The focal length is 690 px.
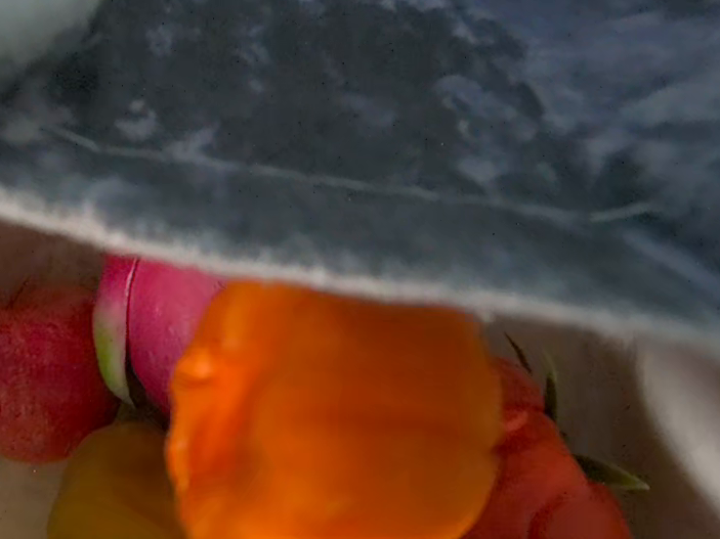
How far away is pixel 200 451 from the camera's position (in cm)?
11.0

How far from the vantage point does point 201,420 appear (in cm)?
11.0

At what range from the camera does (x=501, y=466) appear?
188mm

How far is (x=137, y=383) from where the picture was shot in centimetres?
17.0

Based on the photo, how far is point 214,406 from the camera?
110 mm
